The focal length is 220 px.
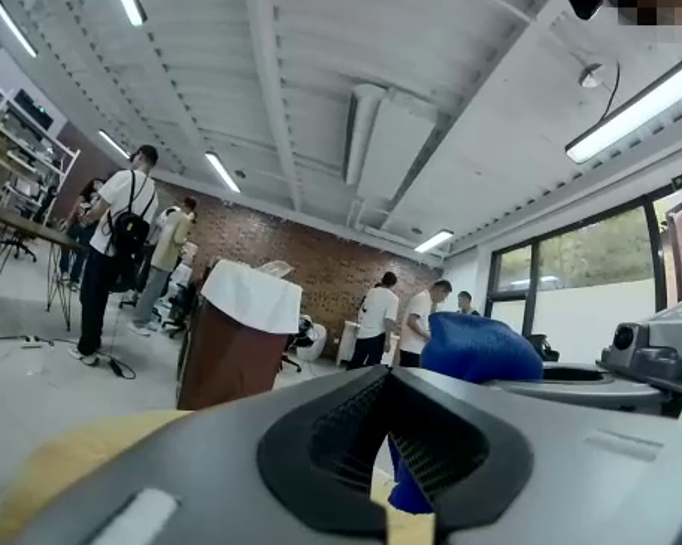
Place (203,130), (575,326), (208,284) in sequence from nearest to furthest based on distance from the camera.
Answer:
(208,284)
(575,326)
(203,130)

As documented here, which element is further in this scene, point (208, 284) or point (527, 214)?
point (527, 214)

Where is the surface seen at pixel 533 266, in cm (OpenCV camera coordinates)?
(258.5, -5.3, 238.3)

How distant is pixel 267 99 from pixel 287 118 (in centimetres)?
45.9

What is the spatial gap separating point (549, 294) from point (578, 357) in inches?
34.34

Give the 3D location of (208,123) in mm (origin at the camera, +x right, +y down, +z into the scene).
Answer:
(-2101, -2189, 2891)

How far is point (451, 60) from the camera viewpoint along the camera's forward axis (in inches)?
45.64

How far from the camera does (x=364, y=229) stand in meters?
4.394

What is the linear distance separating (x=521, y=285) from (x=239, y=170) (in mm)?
4733

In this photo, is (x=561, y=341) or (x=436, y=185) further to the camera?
(x=436, y=185)

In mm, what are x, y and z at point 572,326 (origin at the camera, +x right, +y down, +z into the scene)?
(2510, 655, 1686)

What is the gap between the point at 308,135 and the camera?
104.17 inches

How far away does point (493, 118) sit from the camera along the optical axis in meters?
1.463

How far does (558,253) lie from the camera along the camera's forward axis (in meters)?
2.044

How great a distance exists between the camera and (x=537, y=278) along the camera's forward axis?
231.6 centimetres

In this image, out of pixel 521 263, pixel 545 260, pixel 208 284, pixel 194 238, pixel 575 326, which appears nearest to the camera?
pixel 208 284

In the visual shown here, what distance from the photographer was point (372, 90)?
4.998 feet

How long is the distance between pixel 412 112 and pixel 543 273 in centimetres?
260.8

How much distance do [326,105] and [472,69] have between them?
1.487 m

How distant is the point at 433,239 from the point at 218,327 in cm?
318.6

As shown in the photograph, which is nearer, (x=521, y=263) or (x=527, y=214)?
(x=527, y=214)

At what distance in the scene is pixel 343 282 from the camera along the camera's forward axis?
4.435 metres

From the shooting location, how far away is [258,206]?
183.53 inches
